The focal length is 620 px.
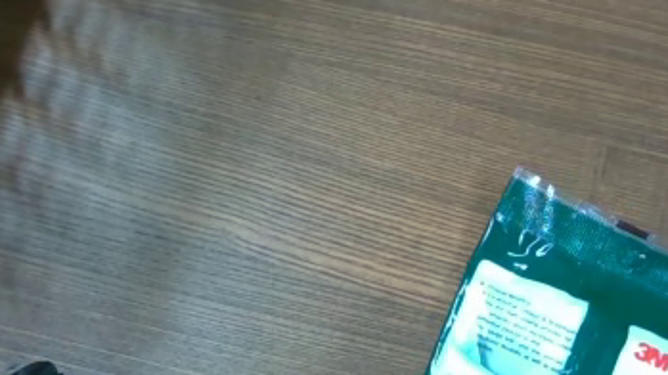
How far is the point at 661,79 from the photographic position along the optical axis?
30.5 cm

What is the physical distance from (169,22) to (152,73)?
29 millimetres

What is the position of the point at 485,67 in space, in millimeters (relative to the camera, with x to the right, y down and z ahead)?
(78, -61, 312)

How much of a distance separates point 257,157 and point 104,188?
0.07 meters

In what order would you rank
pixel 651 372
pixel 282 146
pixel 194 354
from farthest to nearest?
1. pixel 282 146
2. pixel 194 354
3. pixel 651 372

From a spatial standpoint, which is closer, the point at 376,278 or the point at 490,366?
the point at 490,366

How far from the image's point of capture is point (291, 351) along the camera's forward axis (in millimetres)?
287

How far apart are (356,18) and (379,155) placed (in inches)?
2.98

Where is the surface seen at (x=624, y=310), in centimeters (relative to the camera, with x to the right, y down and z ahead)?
(13.1, 5.6, 26.8)

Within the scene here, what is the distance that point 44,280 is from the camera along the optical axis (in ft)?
0.99

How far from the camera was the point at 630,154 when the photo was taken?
11.69 inches

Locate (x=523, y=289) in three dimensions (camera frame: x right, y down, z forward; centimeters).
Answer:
(8.6, 4.6, 27.5)

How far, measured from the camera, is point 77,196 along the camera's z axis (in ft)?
1.02

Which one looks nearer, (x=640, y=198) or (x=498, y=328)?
(x=498, y=328)

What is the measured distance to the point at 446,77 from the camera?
31.2 cm

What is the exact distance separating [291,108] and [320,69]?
2.5 centimetres

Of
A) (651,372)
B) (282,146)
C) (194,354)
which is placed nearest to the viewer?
(651,372)

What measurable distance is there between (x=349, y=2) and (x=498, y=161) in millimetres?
114

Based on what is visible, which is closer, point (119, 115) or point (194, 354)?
point (194, 354)

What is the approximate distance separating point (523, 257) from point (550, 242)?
0.59 inches

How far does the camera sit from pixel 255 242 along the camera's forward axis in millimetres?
299

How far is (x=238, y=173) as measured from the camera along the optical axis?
1.009 ft

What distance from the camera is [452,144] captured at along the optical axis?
304mm
